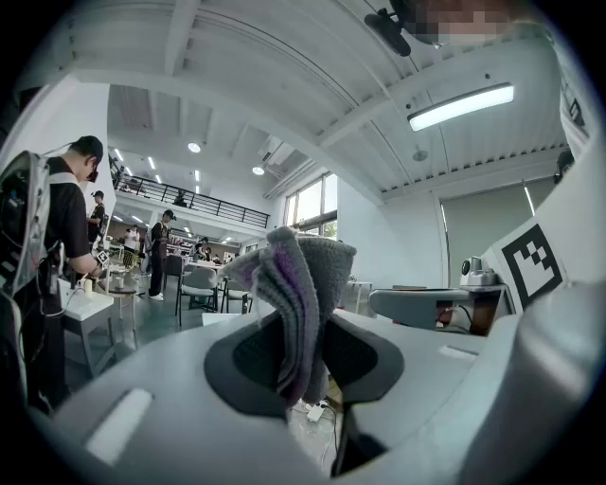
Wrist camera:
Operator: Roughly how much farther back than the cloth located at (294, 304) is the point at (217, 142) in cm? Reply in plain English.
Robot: Just about 421 centimetres.
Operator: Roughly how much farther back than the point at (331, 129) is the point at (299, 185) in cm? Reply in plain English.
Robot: Just about 463 centimetres.
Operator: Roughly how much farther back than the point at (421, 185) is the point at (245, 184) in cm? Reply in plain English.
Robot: Just about 410 centimetres.
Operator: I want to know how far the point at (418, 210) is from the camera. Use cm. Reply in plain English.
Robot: Somewhere near 232 centimetres.
